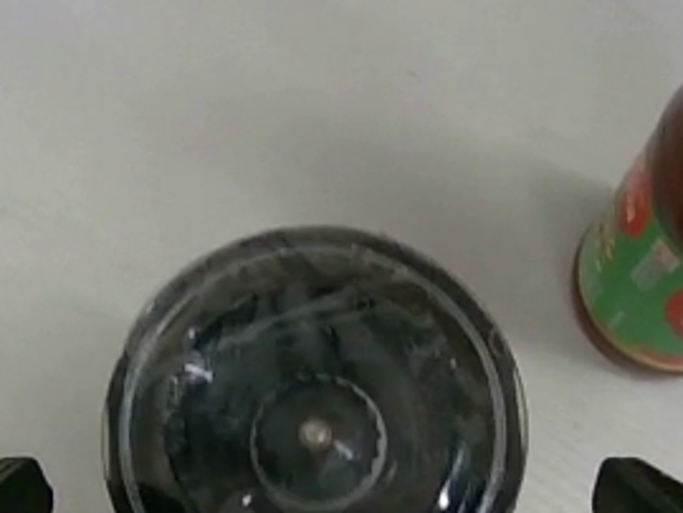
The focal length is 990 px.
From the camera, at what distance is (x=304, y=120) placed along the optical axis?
0.305 metres

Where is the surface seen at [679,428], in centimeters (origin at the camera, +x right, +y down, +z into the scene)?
(9.5, 4.8, 27.3)

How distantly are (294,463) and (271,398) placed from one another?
1.0 cm

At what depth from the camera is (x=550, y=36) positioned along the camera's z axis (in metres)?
0.313

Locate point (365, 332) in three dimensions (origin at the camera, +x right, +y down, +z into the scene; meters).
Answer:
(0.004, 0.012, 0.150)

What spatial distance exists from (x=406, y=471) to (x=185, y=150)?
0.180m

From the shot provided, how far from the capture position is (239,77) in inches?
12.23

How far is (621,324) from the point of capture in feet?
0.826

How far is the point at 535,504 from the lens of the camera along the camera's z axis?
26.7 centimetres

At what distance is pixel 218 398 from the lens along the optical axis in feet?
0.484

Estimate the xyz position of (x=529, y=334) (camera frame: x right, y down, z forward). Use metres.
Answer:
(0.054, 0.023, 0.282)

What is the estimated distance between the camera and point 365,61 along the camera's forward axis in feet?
1.021

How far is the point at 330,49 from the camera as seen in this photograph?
0.313m

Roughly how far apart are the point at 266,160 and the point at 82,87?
6.2 centimetres

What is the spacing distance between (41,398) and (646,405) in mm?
172

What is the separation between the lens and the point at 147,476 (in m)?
0.146

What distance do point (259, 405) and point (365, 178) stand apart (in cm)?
15.9

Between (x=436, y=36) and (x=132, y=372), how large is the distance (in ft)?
0.638
